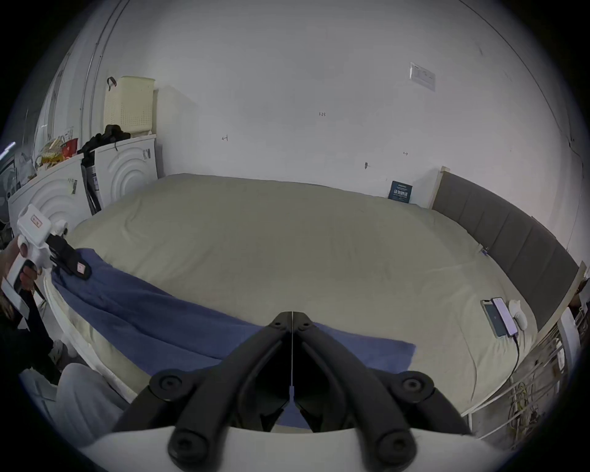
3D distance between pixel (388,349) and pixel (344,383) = 25.8 centimeters.
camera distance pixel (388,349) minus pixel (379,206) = -65.6 centimeters.
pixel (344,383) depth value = 4.3 centimeters.
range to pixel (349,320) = 28.9 centimeters.
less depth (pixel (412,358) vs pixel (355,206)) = Pixel (412,358).
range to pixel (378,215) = 74.0 centimeters.
